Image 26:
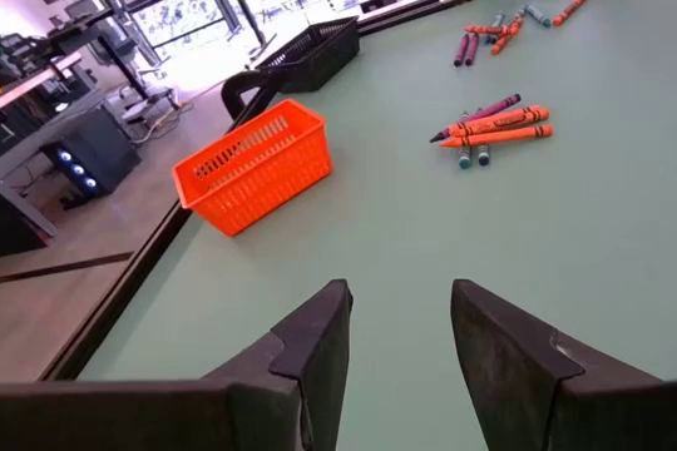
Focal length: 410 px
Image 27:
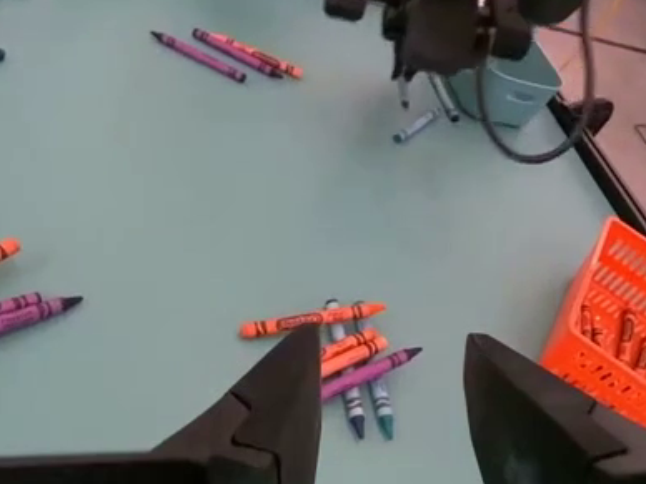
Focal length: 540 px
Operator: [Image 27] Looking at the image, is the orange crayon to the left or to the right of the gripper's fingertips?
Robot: Left
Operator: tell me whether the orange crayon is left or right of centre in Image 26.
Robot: Right
